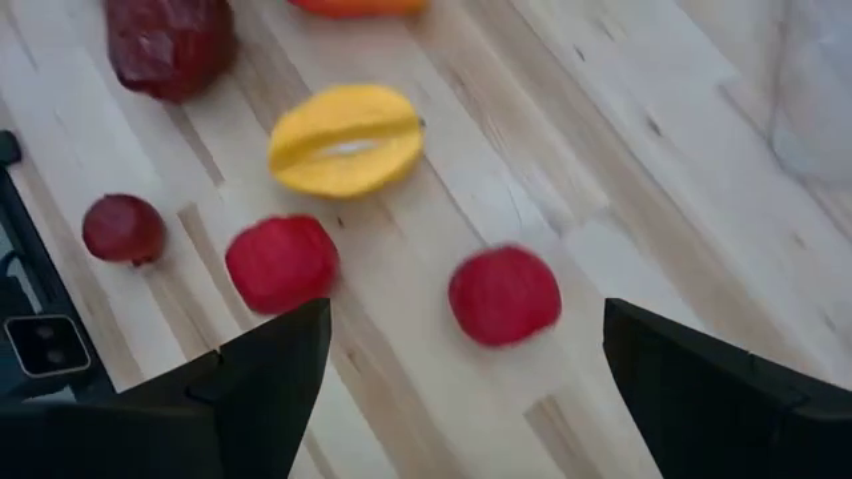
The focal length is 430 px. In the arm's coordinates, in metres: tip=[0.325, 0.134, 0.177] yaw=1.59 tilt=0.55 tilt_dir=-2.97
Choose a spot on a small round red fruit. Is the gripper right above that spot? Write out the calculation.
Small round red fruit: pixel (505, 296)
Where the gripper would land: (468, 317)
Offset right in the image ≈ 0.020 m
Offset up in the image ≈ 0.012 m
Image right, in the arm's axes = (cos(yaw), sin(yaw)) = (cos(1.59), sin(1.59)) = (-0.019, 1.000)
Image up, in the arm's axes = (-sin(yaw), cos(yaw)) = (-1.000, -0.019)
Move = offset right × image right + offset up × image up = 0.020 × (-0.019, 1.000) + 0.012 × (-1.000, -0.019) = (-0.012, 0.020) m
Target = tip + move = (0.325, 0.134) + (-0.012, 0.020) = (0.313, 0.154) m
Length of the move = √((-0.012)² + 0.020²) = 0.023 m
Lined up (within 0.02 m)? 0.023 ≥ 0.02, so no
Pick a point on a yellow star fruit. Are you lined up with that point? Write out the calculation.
Yellow star fruit: pixel (348, 139)
Where the gripper would land: (468, 317)
Offset right in the image ≈ -0.073 m
Offset up in the image ≈ 0.109 m
Image right, in the arm's axes = (cos(yaw), sin(yaw)) = (cos(1.59), sin(1.59)) = (-0.019, 1.000)
Image up, in the arm's axes = (-sin(yaw), cos(yaw)) = (-1.000, -0.019)
Move = offset right × image right + offset up × image up = -0.073 × (-0.019, 1.000) + 0.109 × (-1.000, -0.019) = (-0.108, -0.075) m
Target = tip + move = (0.325, 0.134) + (-0.108, -0.075) = (0.217, 0.059) m
Length of the move = √((-0.108)² + (-0.075)²) = 0.131 m
Lined up (within 0.02 m)? 0.131 ≥ 0.02, so no
